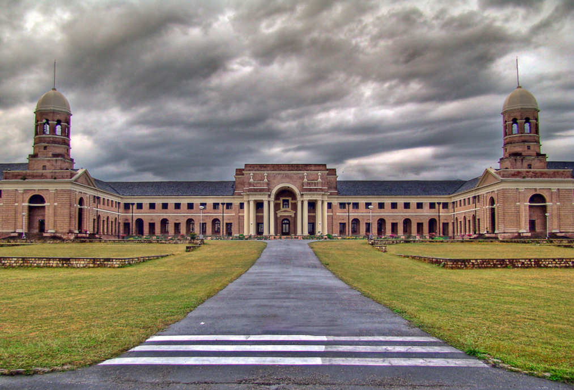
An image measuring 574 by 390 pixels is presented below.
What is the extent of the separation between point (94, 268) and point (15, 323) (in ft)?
50.8

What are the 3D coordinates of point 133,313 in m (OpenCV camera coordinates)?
(-3.73, 2.86, 11.64)

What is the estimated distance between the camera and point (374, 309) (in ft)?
40.3

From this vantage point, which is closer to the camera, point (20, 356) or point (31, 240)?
point (20, 356)

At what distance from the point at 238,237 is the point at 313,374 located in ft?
195

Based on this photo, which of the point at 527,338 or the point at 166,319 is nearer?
the point at 527,338

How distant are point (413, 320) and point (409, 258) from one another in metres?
22.6

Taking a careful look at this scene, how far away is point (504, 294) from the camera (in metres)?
15.6

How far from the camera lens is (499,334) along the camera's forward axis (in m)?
9.20

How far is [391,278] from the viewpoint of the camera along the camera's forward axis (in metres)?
21.2

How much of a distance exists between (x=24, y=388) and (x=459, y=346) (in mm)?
6720

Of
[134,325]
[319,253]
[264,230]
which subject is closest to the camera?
[134,325]

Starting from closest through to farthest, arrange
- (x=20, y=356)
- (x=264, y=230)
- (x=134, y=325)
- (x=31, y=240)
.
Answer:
1. (x=20, y=356)
2. (x=134, y=325)
3. (x=31, y=240)
4. (x=264, y=230)

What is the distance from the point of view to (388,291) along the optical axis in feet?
53.7

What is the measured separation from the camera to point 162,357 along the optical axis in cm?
754

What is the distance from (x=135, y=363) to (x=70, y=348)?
1581 mm

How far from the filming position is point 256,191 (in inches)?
3063

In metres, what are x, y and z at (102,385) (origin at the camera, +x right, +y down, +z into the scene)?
(-2.42, 2.50, 6.30)

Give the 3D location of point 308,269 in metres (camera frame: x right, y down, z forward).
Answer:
(1.11, 3.84, 24.75)

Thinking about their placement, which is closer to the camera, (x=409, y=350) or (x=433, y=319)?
(x=409, y=350)

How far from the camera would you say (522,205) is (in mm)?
59719

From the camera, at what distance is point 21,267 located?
26.1 metres

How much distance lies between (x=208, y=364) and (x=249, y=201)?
71332 millimetres
